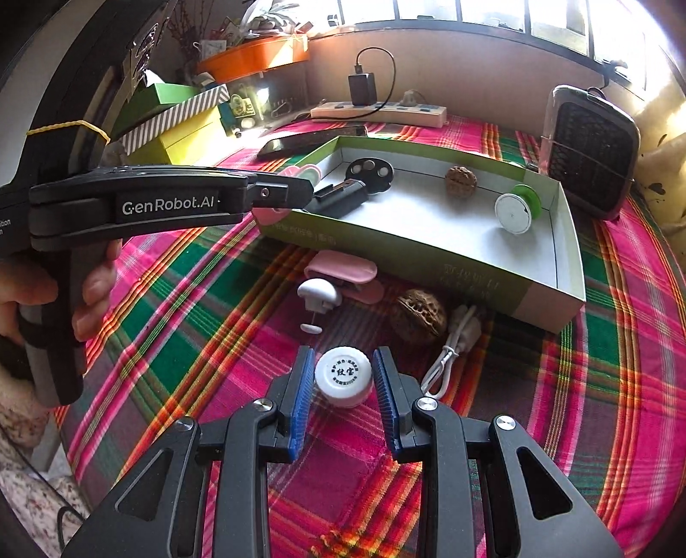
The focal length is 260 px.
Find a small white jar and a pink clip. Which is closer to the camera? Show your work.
Small white jar: pixel (343, 377), depth ≈ 11.1 cm
Pink clip: pixel (343, 268), depth ≈ 15.2 cm
Comparison: 11.1 < 15.2
Answer: small white jar
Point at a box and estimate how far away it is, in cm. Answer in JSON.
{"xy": [385, 249], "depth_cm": 15.4}
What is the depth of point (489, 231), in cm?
18.6
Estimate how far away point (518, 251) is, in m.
0.169
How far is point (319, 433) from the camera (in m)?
0.117
